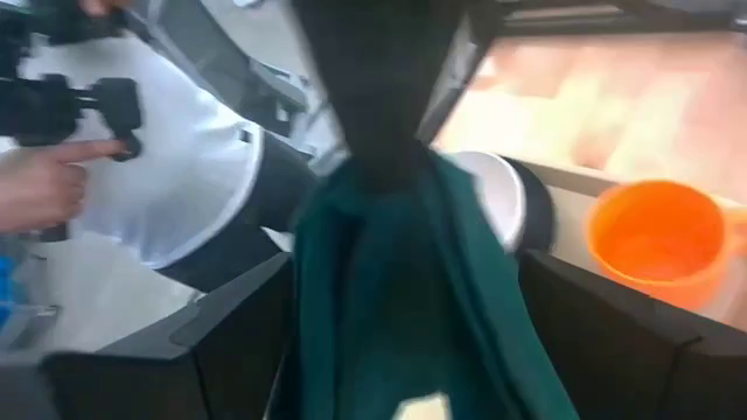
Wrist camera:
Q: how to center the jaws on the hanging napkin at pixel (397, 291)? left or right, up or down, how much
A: 0.003 metres left / 0.005 metres down
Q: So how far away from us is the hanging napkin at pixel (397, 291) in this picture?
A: 0.108 metres
